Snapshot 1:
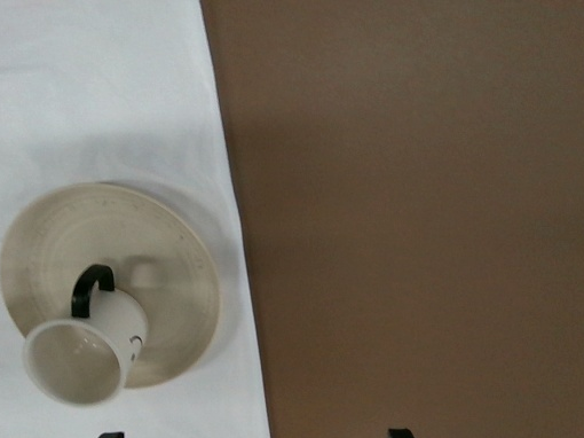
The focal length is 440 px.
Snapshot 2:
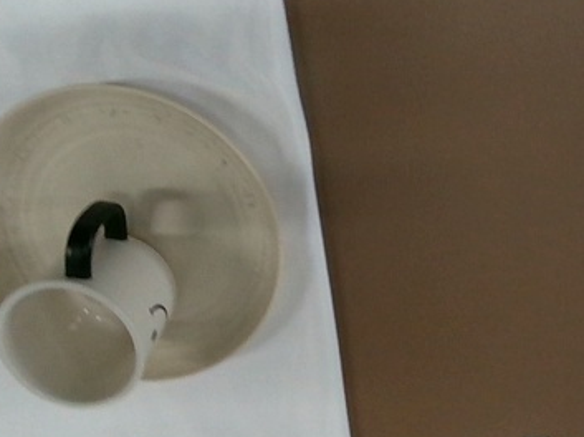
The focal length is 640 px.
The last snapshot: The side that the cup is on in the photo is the left.
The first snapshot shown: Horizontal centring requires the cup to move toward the right.
